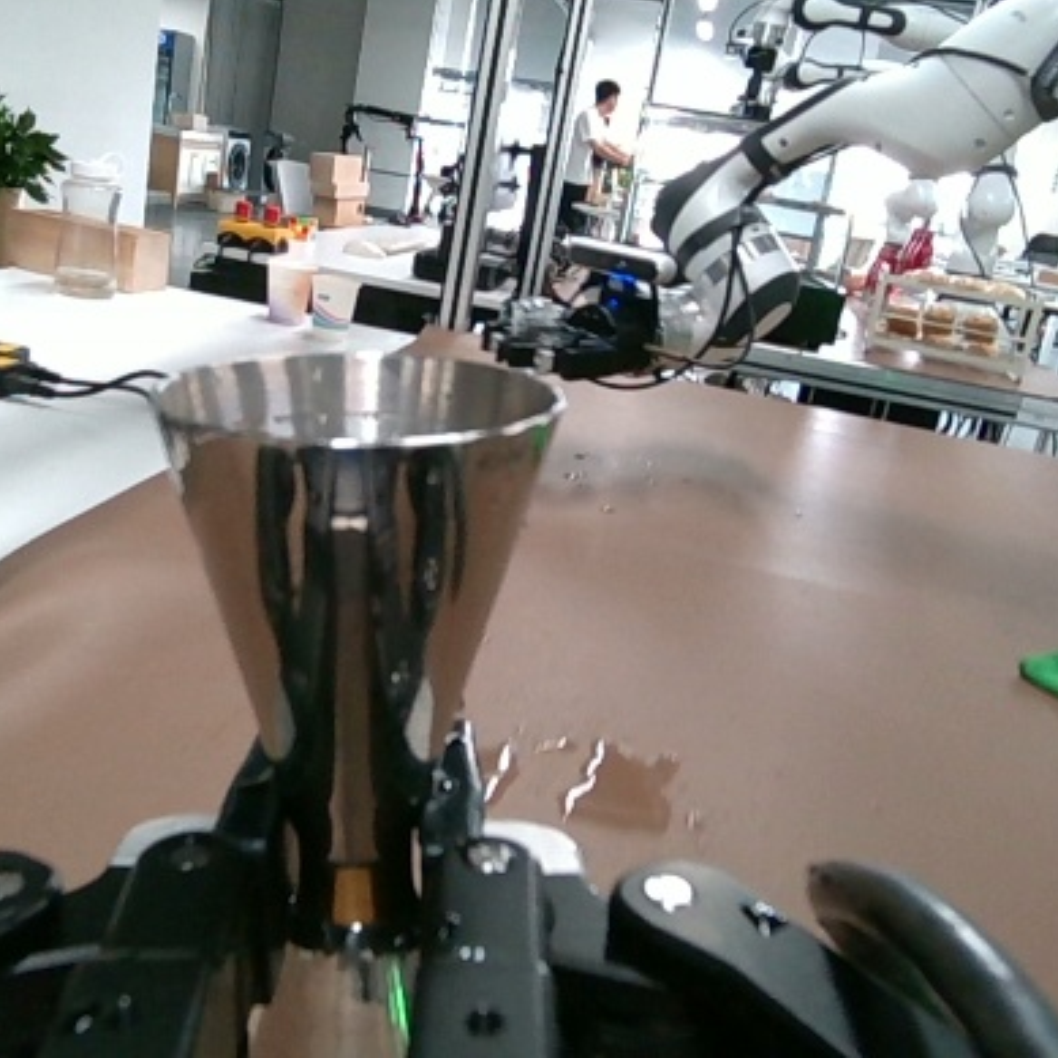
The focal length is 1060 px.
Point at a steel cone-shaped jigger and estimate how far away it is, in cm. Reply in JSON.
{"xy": [352, 485], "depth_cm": 9.8}
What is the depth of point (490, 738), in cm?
53.2
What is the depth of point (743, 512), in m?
0.970
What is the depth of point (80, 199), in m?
1.491
